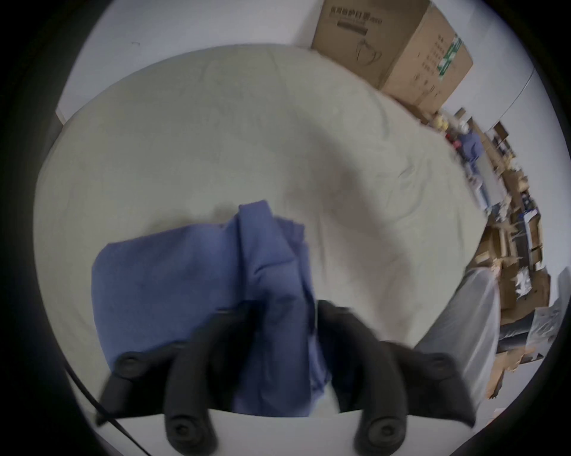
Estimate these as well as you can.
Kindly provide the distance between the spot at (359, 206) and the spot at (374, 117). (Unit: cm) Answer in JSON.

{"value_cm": 28.1}

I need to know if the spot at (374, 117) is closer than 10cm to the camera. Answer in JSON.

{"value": false}

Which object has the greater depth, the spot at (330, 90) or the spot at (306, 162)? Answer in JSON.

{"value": "spot at (330, 90)"}

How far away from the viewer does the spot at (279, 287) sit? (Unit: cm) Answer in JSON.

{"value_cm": 11.0}

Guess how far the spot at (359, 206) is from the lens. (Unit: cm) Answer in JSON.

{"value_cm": 20.2}

